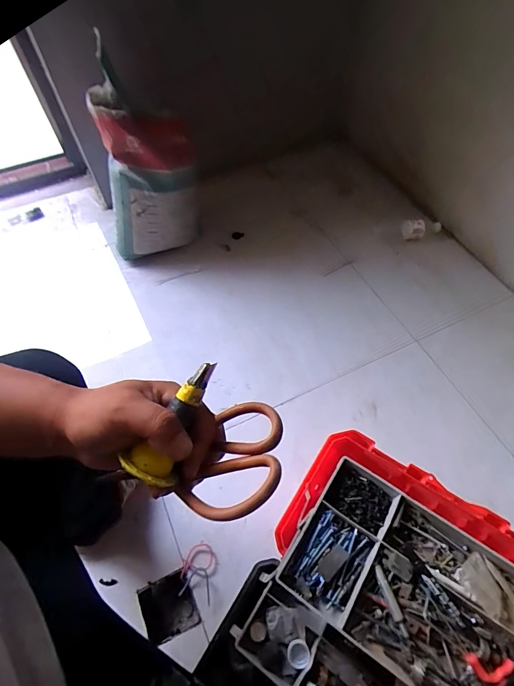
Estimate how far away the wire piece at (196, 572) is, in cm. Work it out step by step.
Endpoints: (201, 542), (209, 605)
Physical size ≈ 13.3 cm
Size in the image = √((209 − 201)² + (605 − 542)²) = 64 px
Focal length ≈ 360 px
Depth = focal length × physical size ÷ size in the image = 360 × 13.3 ÷ 64 = 74.8 cm
